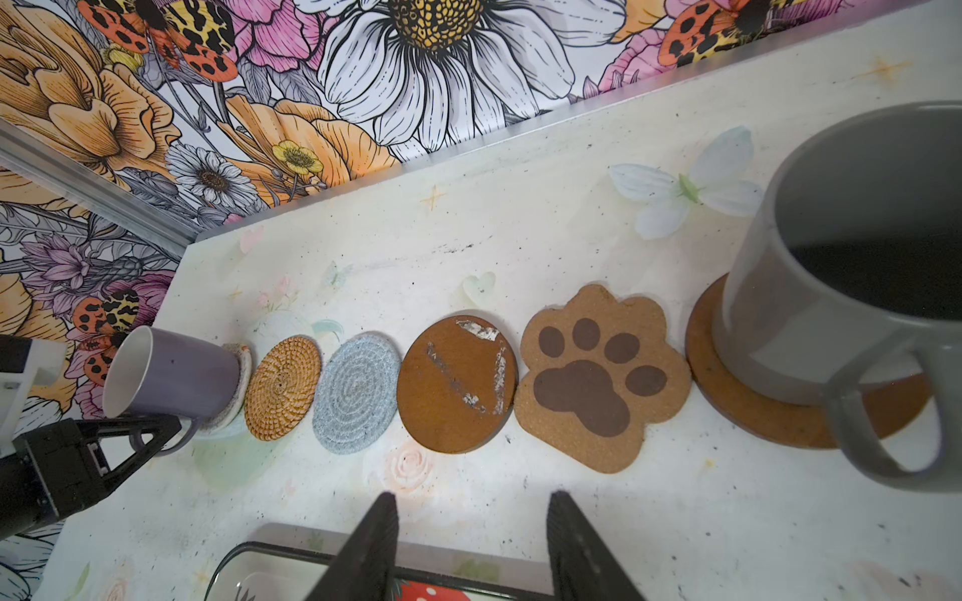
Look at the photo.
The woven tan rattan coaster near <282, 387> — left of the gripper or not?
yes
State the lateral offset of the lilac ceramic mug near <172, 372> with respect to the gripper tips.
left: 296 mm
How far must I push the gripper forward so the fingertips line up with the lilac ceramic mug near <172, 372>?
220 mm
Approach-axis distance from fingertips to the woven tan rattan coaster near <282, 387>, please.
241 mm
